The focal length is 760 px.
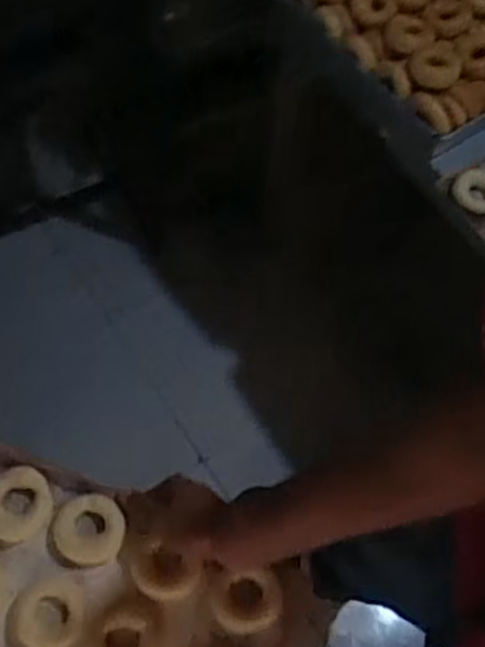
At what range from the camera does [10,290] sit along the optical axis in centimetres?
188.7

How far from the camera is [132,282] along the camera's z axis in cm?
189.2

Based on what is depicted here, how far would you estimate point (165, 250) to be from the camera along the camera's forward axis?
75.19 inches

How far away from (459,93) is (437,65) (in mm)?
49

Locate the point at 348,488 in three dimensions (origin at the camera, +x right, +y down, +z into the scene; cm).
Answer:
(8.9, 13.9, 63.3)

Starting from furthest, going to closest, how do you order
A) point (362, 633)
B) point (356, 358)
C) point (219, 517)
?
point (356, 358) > point (362, 633) > point (219, 517)

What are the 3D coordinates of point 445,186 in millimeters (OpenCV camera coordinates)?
(280, -188, 1052)

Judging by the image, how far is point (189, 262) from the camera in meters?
1.904

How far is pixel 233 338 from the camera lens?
1.765 metres

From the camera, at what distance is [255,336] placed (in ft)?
5.734

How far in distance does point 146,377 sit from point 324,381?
0.429 m

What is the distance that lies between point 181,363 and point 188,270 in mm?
245

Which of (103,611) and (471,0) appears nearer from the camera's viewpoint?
(103,611)

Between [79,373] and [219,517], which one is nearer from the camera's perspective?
[219,517]

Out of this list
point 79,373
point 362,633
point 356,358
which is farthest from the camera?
point 79,373

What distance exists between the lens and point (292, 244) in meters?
1.700

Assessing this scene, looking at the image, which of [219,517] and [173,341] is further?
[173,341]

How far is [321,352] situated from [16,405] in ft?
2.490

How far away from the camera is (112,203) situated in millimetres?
1964

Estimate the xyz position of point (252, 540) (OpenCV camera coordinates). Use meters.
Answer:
(0.008, 0.191, 0.662)

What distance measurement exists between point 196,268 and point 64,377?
41.6 centimetres

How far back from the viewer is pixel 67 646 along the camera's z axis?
70.6 cm

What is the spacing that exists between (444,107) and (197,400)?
0.925 meters
